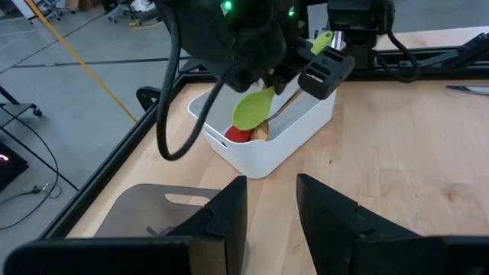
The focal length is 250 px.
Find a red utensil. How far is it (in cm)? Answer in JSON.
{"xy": [238, 134], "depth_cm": 36.3}
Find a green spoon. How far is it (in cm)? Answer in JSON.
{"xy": [252, 108], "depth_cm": 33.0}
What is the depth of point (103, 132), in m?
2.075
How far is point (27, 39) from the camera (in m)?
4.843
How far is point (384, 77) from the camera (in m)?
0.422
